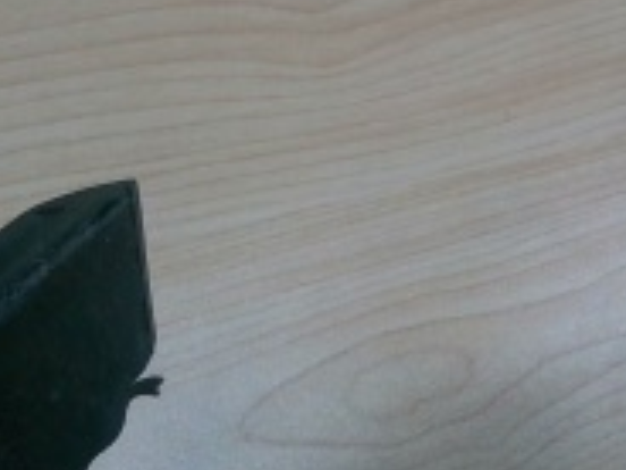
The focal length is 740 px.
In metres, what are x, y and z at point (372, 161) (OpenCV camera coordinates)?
(0.015, -0.018, 0.178)

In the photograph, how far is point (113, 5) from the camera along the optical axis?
0.22 metres

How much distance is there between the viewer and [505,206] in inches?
6.59

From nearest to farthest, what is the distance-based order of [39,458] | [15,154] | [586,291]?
[39,458], [586,291], [15,154]

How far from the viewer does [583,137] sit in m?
0.18

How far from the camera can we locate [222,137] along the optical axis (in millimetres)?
184

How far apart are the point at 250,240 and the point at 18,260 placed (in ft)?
0.29

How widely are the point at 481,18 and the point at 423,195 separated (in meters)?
0.07

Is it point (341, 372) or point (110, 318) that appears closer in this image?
point (110, 318)

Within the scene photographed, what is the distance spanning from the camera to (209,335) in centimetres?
15.0

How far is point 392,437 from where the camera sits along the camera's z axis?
0.13 metres

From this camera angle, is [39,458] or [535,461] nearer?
[39,458]

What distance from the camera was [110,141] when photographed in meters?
0.18

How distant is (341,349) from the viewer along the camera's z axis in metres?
0.15

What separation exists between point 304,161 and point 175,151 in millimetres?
31

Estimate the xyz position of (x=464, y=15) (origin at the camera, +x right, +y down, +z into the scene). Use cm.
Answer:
(4.5, -6.6, 21.5)

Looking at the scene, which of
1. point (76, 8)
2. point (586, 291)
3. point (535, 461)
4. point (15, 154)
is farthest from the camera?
point (76, 8)

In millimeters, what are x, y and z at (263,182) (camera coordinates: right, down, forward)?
(-11, -12, 175)

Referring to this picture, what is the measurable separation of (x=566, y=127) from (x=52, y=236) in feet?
0.46

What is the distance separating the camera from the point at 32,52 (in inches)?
8.15

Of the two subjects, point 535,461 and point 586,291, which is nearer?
point 535,461
